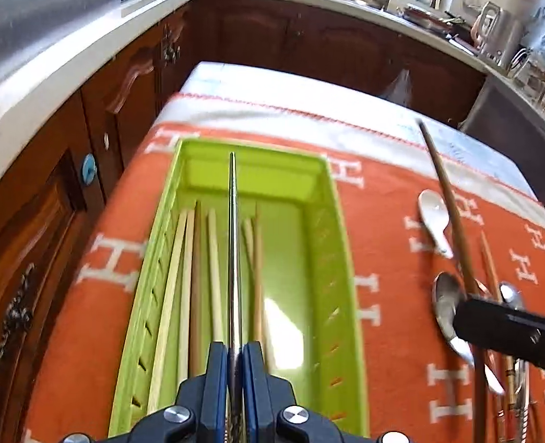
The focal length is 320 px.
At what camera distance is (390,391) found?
0.183m

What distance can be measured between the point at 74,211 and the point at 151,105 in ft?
1.151

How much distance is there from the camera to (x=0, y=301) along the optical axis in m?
0.191

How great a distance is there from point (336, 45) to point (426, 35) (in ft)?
1.151

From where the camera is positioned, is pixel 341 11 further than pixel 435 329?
Yes

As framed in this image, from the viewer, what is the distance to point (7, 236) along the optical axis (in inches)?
8.11

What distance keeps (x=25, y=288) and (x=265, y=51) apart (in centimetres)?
104.8

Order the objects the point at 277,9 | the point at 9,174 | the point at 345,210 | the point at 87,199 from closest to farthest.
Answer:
the point at 9,174
the point at 345,210
the point at 87,199
the point at 277,9

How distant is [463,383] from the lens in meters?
0.196

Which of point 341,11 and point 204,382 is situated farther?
point 341,11

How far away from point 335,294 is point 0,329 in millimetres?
269

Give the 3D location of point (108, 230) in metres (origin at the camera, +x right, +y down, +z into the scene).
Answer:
(-0.123, 0.004, 0.221)

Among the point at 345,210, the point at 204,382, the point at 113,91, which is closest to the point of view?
the point at 204,382

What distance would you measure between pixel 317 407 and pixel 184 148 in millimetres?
206

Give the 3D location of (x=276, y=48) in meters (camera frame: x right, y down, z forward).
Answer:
(0.032, -0.610, 1.013)

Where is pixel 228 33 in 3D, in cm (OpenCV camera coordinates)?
(-12.5, -65.2, 96.5)

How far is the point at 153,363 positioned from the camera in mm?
159

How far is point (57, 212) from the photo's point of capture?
302 millimetres

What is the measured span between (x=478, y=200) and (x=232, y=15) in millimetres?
939

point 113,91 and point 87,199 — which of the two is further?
point 113,91

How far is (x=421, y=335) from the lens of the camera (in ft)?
0.716

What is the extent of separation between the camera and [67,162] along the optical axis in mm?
304

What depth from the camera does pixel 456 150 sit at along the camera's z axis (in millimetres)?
471
